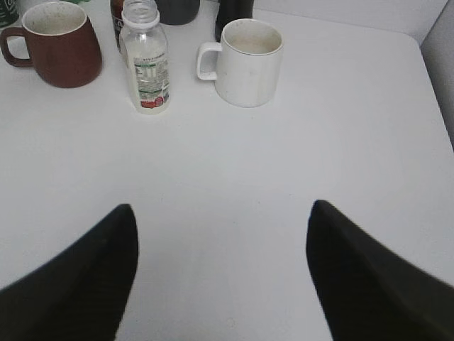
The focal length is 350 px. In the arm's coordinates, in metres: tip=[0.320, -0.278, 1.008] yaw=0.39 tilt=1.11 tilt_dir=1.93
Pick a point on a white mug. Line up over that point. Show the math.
White mug: pixel (245, 77)
Spot straight below the gripper: below the image
Offset right in the image ≈ 0.042 m
Offset up in the image ≈ 0.306 m
Image right, in the arm's axes = (cos(yaw), sin(yaw)) = (cos(0.39), sin(0.39)) = (0.925, 0.380)
Image up, in the arm's axes = (-sin(yaw), cos(yaw)) = (-0.380, 0.925)
Move = offset right × image right + offset up × image up = 0.042 × (0.925, 0.380) + 0.306 × (-0.380, 0.925) = (-0.077, 0.299) m
Target = tip + move = (0.320, -0.278) + (-0.077, 0.299) = (0.243, 0.021) m
Length of the move = √((-0.077)² + 0.299²) = 0.309 m
Already lined up (within 0.02 m)? 0.309 ≥ 0.02, so no
